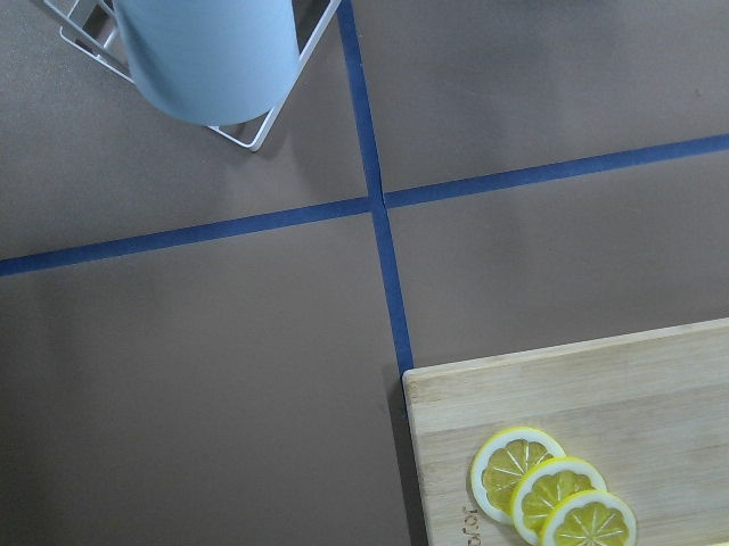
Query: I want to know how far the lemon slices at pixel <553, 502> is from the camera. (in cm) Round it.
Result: 31 cm
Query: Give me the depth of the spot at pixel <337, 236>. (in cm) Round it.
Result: 33 cm
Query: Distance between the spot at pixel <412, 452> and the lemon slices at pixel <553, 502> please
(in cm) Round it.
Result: 9 cm
